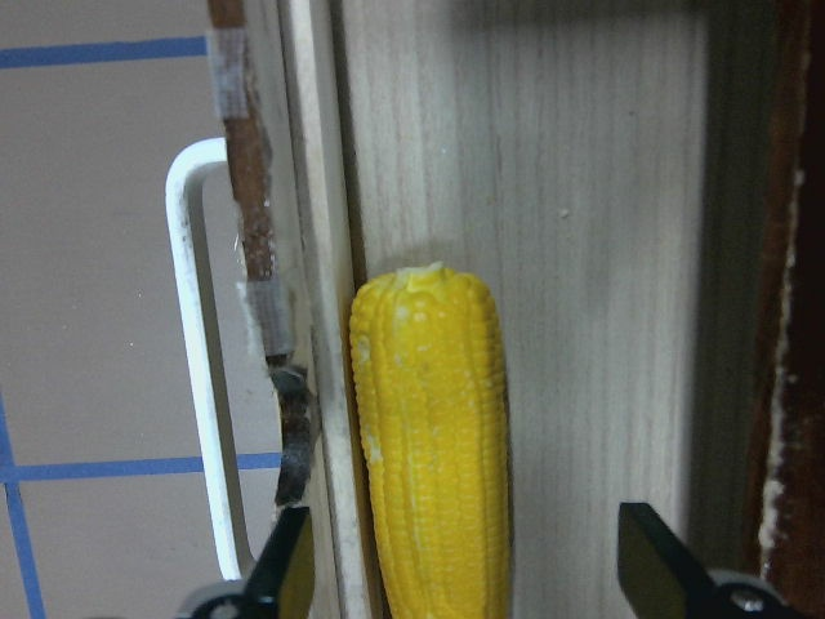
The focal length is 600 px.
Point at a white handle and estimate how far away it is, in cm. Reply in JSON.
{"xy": [190, 168], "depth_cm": 20.1}
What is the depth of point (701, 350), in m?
0.239
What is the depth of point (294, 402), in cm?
18.3
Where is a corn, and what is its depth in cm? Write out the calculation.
Pixel: (426, 338)
Opposite edges: (363, 449), (506, 438)
Size in the image = √((506 − 363)² + (449 − 438)²) = 143 px
Actual size ≈ 4.9 cm
Depth = focal length × actual size ÷ size in the image = 600 × 4.9 ÷ 143 = 20.6 cm
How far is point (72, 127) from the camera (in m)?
0.330
